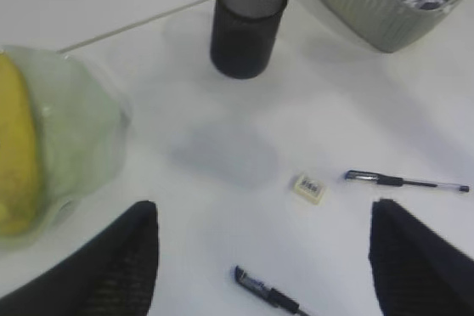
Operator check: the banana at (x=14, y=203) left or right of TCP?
left
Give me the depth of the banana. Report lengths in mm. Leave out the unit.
336
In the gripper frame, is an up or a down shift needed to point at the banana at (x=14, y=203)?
down
